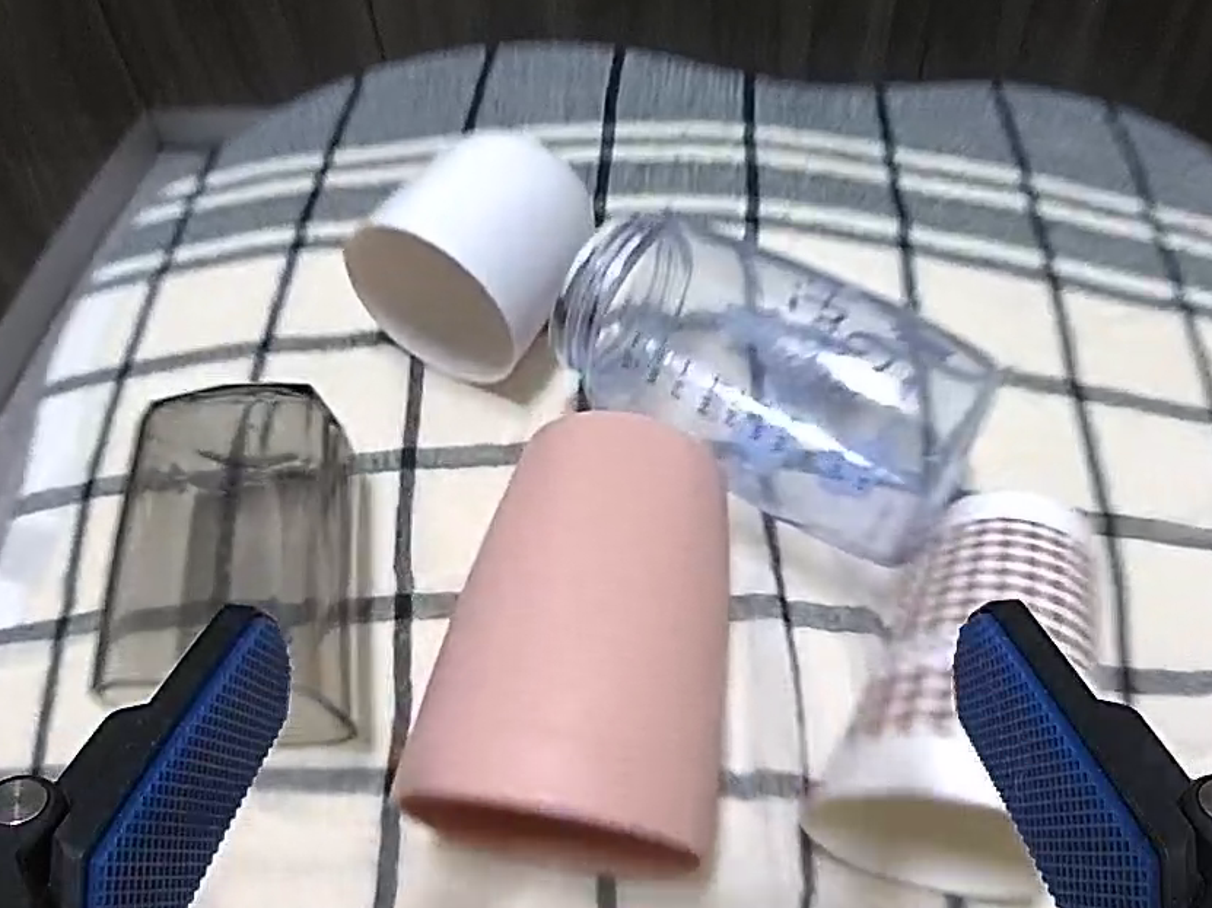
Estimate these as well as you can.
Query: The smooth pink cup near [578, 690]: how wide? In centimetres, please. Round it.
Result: It's about 6 centimetres across.
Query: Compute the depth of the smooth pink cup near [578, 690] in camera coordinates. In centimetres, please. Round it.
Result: Approximately 18 centimetres.
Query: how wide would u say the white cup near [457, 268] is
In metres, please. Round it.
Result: Looks like 0.09 metres.
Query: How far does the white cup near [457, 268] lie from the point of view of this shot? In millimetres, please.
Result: Estimated at 265 millimetres.
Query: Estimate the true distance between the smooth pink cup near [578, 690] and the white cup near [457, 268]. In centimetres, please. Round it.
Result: They're about 13 centimetres apart.
